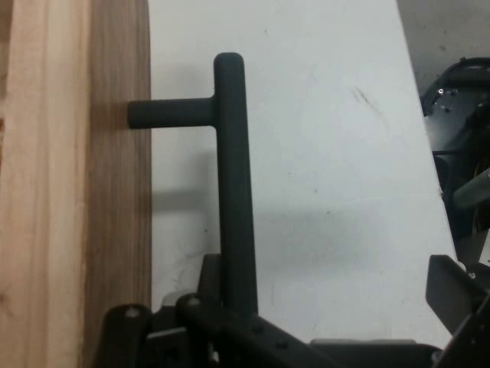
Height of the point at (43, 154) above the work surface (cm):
16
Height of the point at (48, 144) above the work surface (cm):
16
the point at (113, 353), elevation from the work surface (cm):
17
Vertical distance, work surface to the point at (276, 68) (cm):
0
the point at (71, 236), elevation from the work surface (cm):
15
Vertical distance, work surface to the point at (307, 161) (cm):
0
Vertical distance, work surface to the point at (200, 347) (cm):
15
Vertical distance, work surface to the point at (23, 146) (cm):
16
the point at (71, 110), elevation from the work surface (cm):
16
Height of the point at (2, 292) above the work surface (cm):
16
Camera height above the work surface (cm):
28
